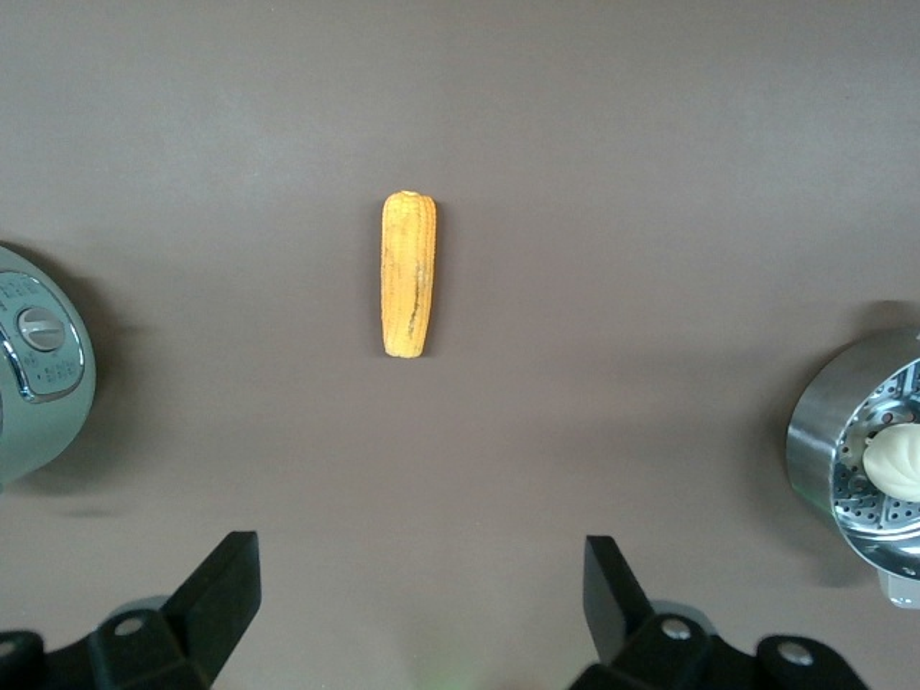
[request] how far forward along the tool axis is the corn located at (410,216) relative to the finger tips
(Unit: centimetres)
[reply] approx. 35.1 centimetres
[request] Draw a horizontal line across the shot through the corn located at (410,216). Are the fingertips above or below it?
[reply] below
